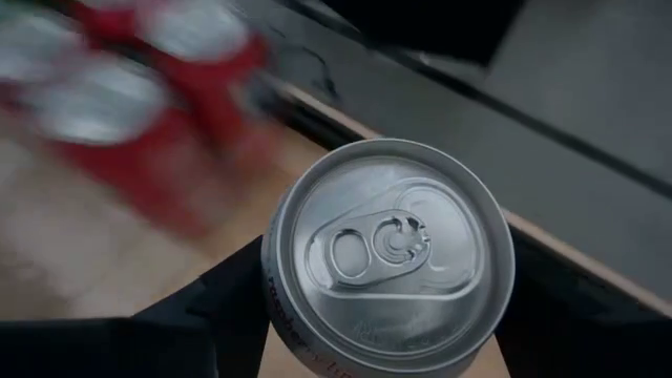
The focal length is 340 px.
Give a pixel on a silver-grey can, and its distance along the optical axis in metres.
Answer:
(391, 255), 0.082 metres

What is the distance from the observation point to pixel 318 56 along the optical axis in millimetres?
1505

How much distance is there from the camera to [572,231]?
3.755 ft

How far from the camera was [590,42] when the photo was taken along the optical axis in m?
1.606

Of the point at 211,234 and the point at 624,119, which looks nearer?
the point at 211,234

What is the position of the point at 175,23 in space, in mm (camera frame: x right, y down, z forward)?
(-89, -91, 186)

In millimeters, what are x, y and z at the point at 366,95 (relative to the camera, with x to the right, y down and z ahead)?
(120, -394, 1424)

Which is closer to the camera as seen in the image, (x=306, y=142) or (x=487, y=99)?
(x=306, y=142)

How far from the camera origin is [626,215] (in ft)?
3.876

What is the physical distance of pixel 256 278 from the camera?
0.080 meters

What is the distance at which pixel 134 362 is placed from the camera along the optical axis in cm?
4.1

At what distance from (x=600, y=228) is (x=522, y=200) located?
10.37 inches

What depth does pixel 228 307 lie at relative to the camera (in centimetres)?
6.6

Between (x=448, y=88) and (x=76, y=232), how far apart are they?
57.00 inches

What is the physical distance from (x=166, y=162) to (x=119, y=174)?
0.024m

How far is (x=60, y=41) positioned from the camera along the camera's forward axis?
0.586ft

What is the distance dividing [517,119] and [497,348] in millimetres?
1374

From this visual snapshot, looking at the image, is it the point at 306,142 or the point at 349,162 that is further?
the point at 306,142
